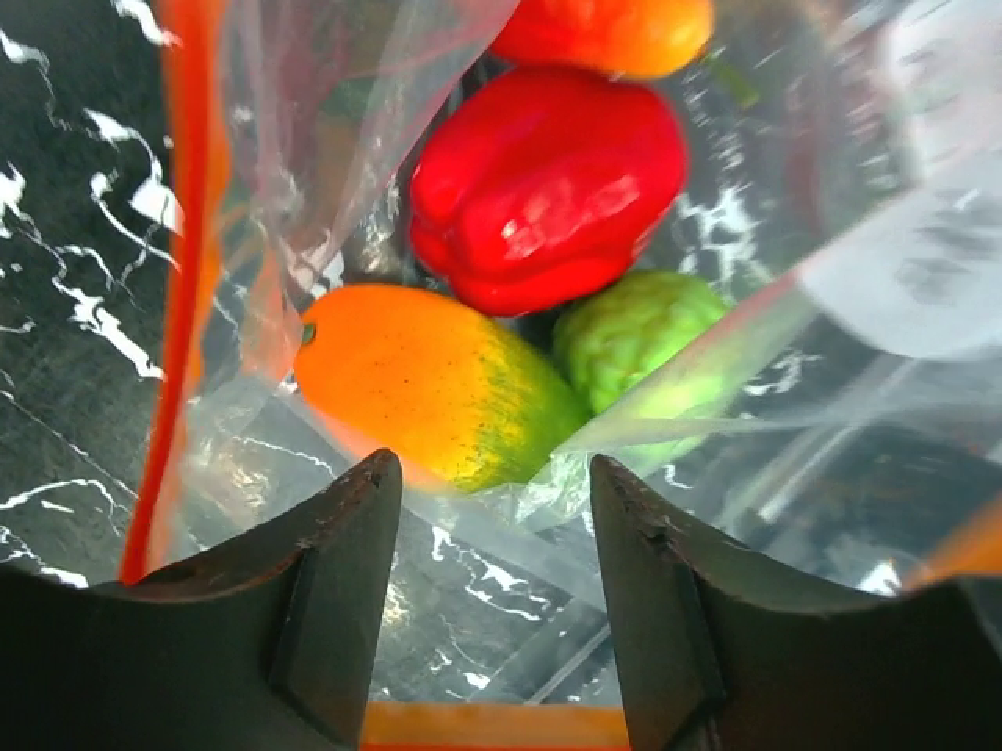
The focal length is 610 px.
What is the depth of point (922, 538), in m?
0.312
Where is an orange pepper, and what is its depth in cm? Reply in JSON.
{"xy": [631, 38], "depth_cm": 17.5}
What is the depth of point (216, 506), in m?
0.251
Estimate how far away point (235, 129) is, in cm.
22.4
